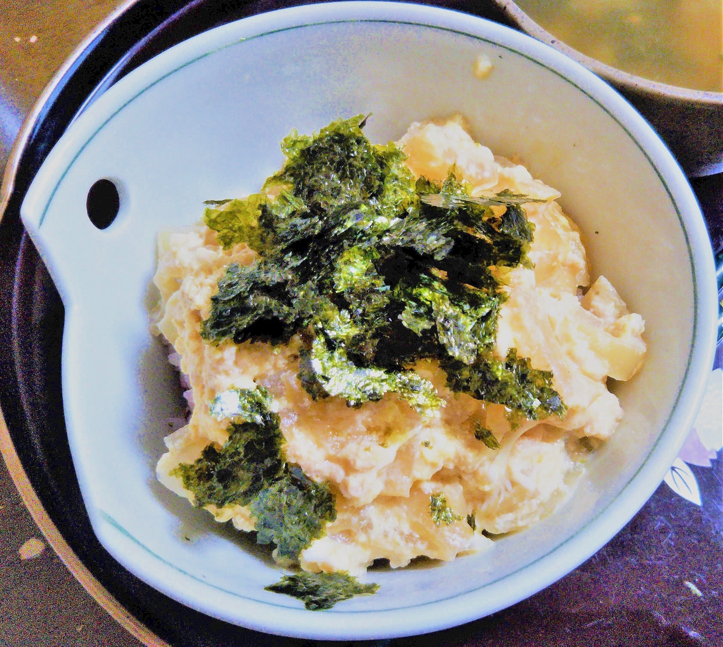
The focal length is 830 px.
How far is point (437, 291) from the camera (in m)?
0.197
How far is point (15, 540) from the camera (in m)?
0.240
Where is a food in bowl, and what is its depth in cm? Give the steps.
Position in the image: (385, 354)
Edges: (157, 470), (584, 253)
Span in the image = sqrt((584 - 157)^2 + (470 - 253)^2) = 479 px
True span: about 11.6 cm
Depth = focal length * true span / span in the image = 830 * 11.6 / 479 = 20.1 cm
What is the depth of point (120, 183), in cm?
22.3
